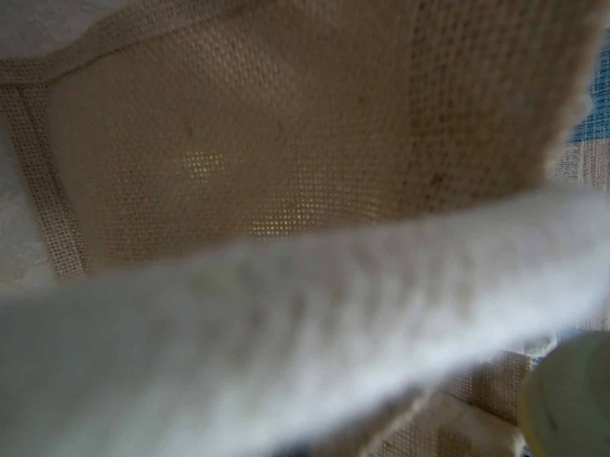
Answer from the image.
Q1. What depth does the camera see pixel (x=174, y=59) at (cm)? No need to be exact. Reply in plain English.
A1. Roughly 9cm.

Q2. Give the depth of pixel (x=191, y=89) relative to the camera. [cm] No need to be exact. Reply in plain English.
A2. It's about 9cm away.

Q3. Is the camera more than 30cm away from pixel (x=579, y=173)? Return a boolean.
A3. true

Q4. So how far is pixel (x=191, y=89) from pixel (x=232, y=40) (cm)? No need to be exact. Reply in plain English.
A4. Roughly 2cm in a straight line.

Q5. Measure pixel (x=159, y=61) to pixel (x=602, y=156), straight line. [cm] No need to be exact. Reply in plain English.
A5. roughly 83cm

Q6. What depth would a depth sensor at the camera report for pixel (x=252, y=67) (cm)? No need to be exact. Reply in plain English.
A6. It's roughly 8cm from the lens.

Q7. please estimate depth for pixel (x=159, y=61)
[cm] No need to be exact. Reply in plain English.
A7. Depth: 9cm.

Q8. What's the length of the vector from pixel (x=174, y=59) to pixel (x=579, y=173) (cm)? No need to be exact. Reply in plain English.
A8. Around 83cm, point to point.

